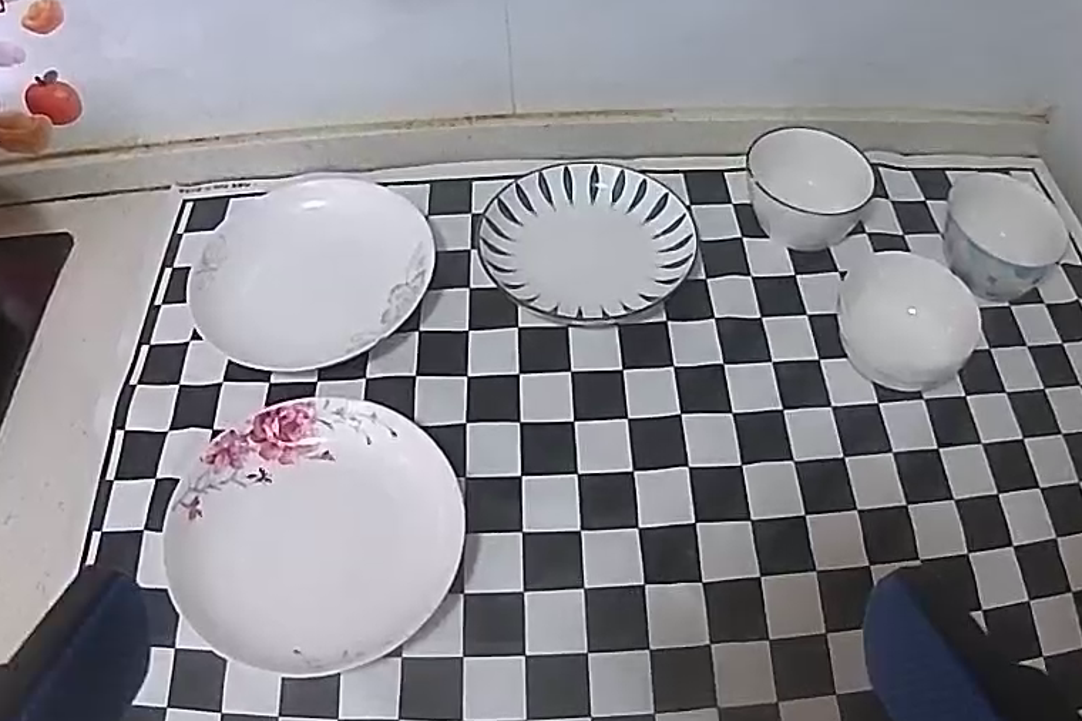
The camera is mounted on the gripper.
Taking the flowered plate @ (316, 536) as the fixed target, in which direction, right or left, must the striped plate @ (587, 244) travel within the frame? left
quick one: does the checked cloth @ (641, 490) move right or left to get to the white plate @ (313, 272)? left
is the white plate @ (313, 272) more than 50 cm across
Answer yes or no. no
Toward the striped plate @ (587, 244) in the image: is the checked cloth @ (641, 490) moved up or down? up
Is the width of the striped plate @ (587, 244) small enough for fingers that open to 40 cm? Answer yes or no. yes
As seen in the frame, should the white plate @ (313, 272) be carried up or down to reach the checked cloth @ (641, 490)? down
